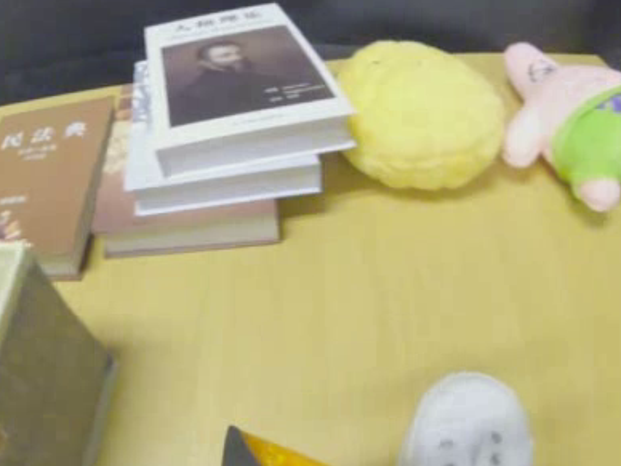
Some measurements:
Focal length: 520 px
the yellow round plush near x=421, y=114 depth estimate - 0.452 m.
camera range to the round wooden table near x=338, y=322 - 0.425 m.
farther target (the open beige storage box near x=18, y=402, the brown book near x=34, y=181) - The brown book.
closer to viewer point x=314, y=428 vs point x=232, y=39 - Point x=314, y=428.
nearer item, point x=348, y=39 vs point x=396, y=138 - Point x=396, y=138.
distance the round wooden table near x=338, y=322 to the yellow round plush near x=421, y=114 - 0.214 m.
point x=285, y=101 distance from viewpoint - 0.445 m.
